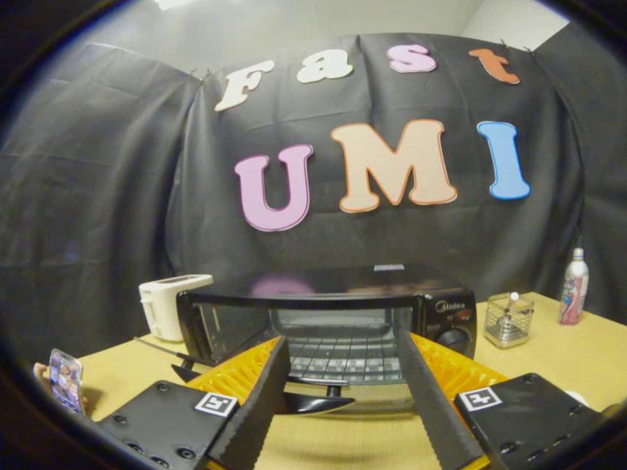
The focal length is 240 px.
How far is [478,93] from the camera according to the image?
22.76 inches

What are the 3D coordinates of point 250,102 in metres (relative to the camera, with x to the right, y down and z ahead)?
(-0.289, -0.646, 0.869)

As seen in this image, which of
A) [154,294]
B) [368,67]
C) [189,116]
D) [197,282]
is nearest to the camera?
[154,294]

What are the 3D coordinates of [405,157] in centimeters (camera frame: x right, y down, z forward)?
(27.0, -27.4, 66.0)

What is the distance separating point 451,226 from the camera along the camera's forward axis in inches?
24.93

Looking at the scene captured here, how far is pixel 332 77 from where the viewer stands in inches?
29.81

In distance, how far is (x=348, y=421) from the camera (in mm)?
211

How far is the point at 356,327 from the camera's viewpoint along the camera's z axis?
428 mm

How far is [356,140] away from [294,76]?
0.492 m

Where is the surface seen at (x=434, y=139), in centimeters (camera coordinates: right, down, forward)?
(36.3, -34.9, 63.2)

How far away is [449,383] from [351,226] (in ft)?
2.163

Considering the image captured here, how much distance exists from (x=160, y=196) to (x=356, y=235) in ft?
2.778

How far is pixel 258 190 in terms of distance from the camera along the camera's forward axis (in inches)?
32.56

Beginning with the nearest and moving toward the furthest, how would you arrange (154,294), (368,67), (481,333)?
(481,333) → (154,294) → (368,67)

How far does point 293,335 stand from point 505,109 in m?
1.049

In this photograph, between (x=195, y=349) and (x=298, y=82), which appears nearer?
(x=195, y=349)

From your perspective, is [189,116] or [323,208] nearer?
[323,208]

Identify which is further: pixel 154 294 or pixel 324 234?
pixel 324 234

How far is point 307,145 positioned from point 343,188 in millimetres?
218

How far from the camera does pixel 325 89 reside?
2.492ft

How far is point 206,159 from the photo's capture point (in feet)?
2.989

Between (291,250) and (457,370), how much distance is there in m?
0.722

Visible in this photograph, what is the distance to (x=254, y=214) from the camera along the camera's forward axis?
2.731ft
